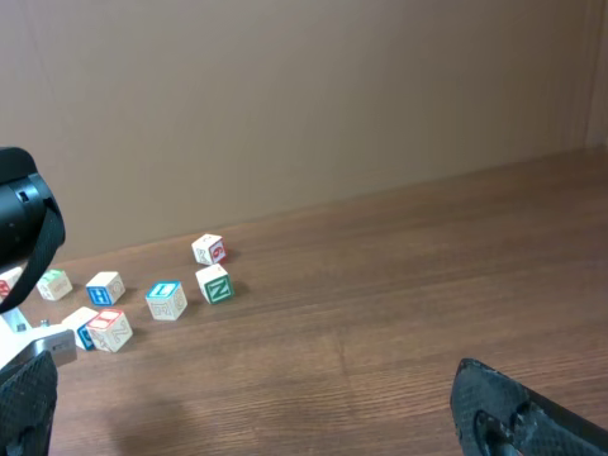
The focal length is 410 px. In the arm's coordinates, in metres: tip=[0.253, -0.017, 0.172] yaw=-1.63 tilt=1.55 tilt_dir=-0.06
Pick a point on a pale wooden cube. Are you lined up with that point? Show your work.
Pale wooden cube: at (110, 329)
Where the gripper would land if it went straight down: below the image
Error right in the image: about -0.182 m
Error up in the image: about 0.256 m
Image right, in the arm's axes = (cos(yaw), sin(yaw)) = (cos(-1.63), sin(-1.63)) = (-0.059, -0.998)
Image up, in the arm's axes = (-sin(yaw), cos(yaw)) = (0.998, -0.059)
Move = error right * image right + error up * image up = -0.182 * (-0.059, -0.998) + 0.256 * (0.998, -0.059) = (0.266, 0.167) m
New position = tip + move = (0.253, -0.017) + (0.266, 0.167) = (0.519, 0.150) m
Length of the move = sqrt(0.266^2 + 0.167^2) = 0.314 m
Lined up (within 0.02 m)? 0.314 >= 0.02, so no
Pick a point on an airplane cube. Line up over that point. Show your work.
Airplane cube: at (166, 302)
Where the gripper would land if it went straight down: below the image
Error right in the image: about -0.130 m
Error up in the image: about 0.289 m
Image right, in the arm's axes = (cos(yaw), sin(yaw)) = (cos(-1.63), sin(-1.63)) = (-0.059, -0.998)
Image up, in the arm's axes = (-sin(yaw), cos(yaw)) = (0.998, -0.059)
Move = error right * image right + error up * image up = -0.130 * (-0.059, -0.998) + 0.289 * (0.998, -0.059) = (0.296, 0.113) m
New position = tip + move = (0.253, -0.017) + (0.296, 0.113) = (0.549, 0.096) m
Length of the move = sqrt(0.296^2 + 0.113^2) = 0.317 m
Lined up to begin with (within 0.02 m)? 0.317 >= 0.02, so no
